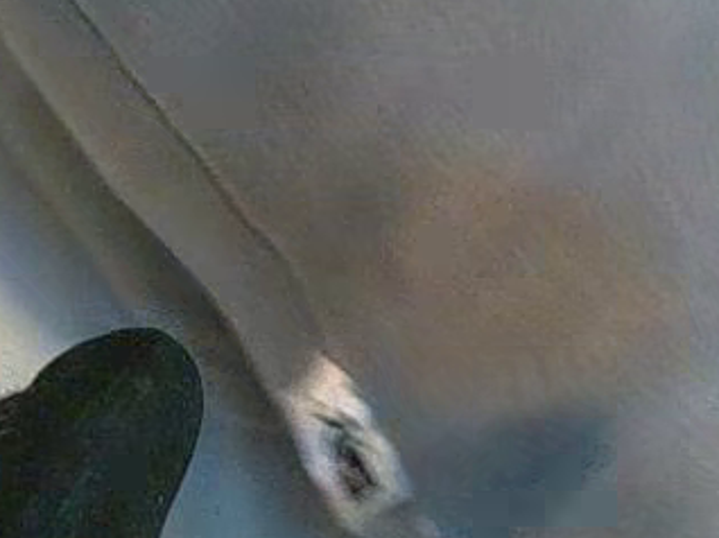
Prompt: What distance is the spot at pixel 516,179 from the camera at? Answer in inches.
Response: 4.6

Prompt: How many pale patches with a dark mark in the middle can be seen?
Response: Just one.

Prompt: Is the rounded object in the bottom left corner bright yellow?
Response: No, it's very dark, nearly black.

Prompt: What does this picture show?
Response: A blurry close-up of greyish fabric with a folded strip or seam running diagonally, a small pale patch with a dark mark on it, and a dark rounded shape in the lower left corner.

